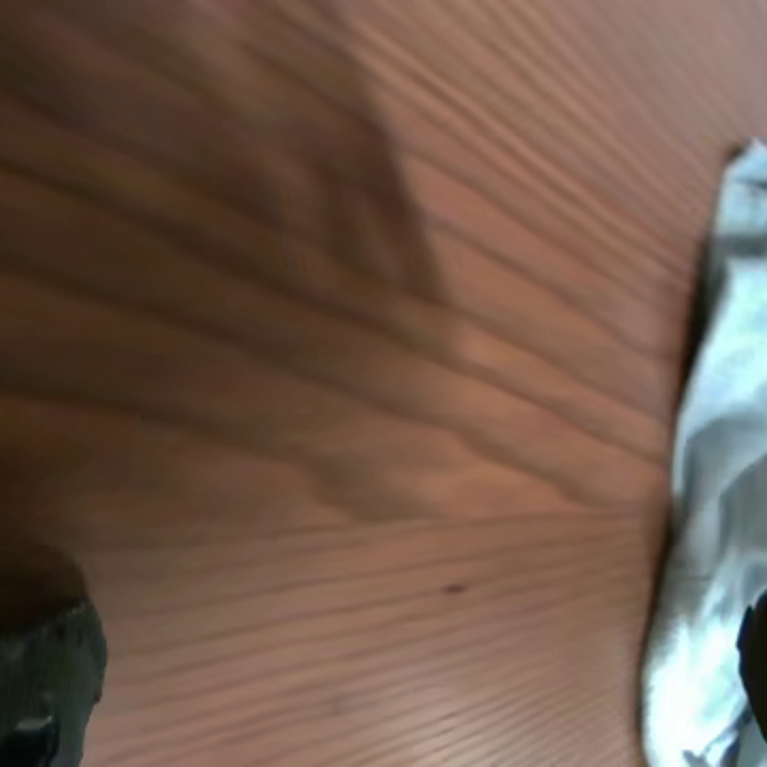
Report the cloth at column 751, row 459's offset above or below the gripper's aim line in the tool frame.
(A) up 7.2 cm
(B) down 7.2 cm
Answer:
(B)
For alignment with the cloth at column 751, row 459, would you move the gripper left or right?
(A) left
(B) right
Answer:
(B)
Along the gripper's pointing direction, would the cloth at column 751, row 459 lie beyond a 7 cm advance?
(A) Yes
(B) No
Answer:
(A)
